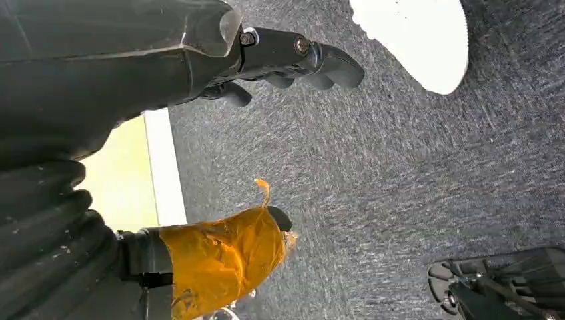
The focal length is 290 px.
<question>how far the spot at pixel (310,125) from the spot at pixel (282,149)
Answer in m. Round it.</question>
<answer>About 0.13m.</answer>
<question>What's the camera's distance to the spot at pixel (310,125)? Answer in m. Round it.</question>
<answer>It's about 0.74m away.</answer>
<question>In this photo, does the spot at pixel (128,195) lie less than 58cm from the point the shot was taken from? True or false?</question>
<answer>false</answer>
